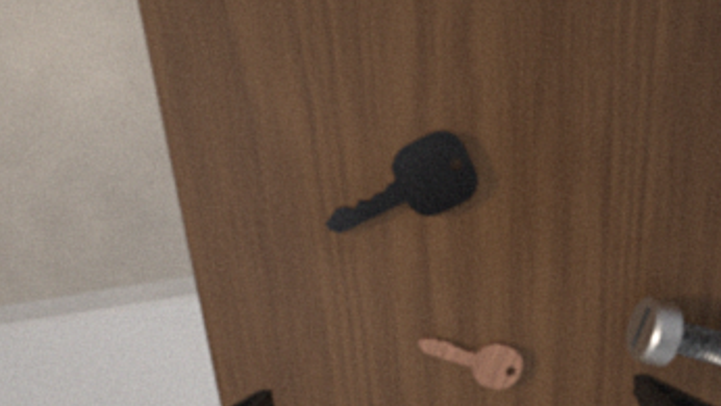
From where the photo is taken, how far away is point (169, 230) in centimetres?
91.3

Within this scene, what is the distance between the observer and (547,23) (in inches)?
6.36

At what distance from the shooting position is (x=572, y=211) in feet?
0.563

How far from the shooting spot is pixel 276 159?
0.185 meters

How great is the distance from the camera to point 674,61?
0.157 metres

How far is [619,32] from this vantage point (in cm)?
15.8

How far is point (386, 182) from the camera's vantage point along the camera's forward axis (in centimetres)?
18.0

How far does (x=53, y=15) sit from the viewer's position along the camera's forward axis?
869mm
